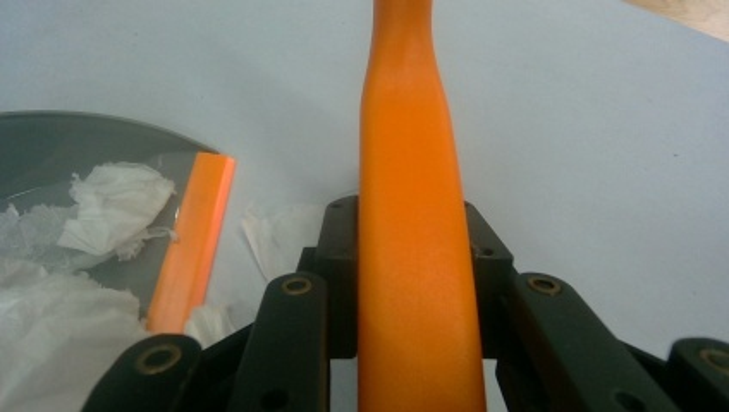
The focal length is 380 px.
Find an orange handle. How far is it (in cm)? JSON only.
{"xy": [422, 371], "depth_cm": 6.5}
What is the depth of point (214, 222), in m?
0.16
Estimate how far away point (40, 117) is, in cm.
16.1
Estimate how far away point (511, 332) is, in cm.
7.2
